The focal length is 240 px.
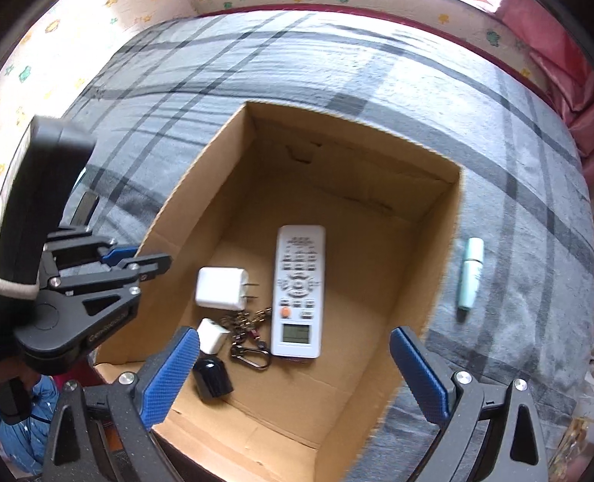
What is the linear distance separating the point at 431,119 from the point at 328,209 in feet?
0.85

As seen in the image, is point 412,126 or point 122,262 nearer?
point 122,262

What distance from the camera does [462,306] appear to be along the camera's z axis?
20.8cm

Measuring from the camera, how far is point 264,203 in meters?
0.28

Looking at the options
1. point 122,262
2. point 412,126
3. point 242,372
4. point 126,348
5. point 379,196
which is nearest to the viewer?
point 122,262

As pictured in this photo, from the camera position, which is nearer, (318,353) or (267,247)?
(318,353)

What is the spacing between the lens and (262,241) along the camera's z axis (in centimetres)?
26.5

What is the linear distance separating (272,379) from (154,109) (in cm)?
58.8

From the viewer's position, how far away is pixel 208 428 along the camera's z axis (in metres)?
0.14

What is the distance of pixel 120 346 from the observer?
0.512 feet

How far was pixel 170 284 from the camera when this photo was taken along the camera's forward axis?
20.7cm

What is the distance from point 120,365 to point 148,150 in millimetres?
377

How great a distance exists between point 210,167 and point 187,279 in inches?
4.76

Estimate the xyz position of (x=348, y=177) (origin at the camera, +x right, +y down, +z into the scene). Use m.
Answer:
(0.055, -0.069, 0.242)

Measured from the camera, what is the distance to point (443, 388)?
58 mm

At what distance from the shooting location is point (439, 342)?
20.4cm

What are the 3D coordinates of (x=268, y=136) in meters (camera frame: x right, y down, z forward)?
(-0.031, -0.115, 0.239)

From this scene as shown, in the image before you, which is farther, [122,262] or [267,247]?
[267,247]

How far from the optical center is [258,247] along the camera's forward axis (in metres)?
0.26

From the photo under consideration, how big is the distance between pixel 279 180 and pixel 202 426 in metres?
0.28

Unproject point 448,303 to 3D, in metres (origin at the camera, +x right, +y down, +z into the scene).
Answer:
(0.171, 0.067, 0.218)

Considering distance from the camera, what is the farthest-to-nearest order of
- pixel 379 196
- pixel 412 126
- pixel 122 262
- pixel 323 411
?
pixel 412 126
pixel 379 196
pixel 323 411
pixel 122 262

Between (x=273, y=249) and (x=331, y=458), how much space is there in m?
0.22
